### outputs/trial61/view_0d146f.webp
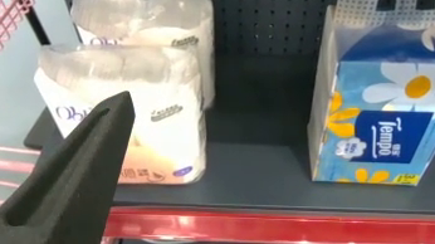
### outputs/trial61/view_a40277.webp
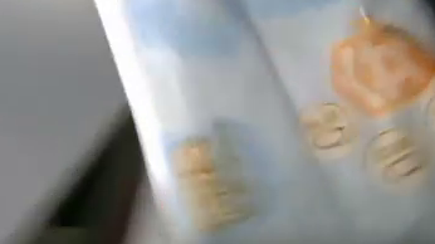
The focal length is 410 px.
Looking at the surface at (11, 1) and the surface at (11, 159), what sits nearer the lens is the surface at (11, 159).
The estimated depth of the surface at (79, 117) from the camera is 21.1 centimeters.
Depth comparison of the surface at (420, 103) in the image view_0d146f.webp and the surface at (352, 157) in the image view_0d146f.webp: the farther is the surface at (352, 157) in the image view_0d146f.webp.
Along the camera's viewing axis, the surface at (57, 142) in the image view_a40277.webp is 21.0 centimeters out.
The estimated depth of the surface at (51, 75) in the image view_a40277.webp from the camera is 22.4 centimeters.
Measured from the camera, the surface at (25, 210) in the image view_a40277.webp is 20.1 centimeters away.
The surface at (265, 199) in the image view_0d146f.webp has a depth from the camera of 49.9 centimeters.
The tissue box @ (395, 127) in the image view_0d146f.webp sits 41.5 centimeters from the camera.
